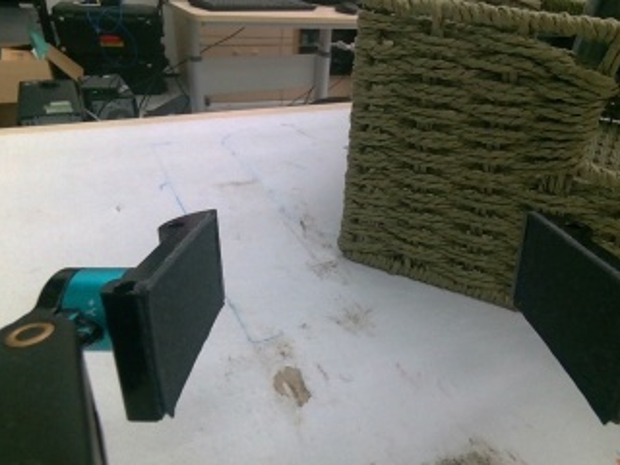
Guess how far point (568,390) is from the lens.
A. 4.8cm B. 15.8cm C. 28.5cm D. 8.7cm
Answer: B.
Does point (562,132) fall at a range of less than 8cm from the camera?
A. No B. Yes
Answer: A.
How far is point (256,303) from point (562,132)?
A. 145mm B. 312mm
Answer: A.
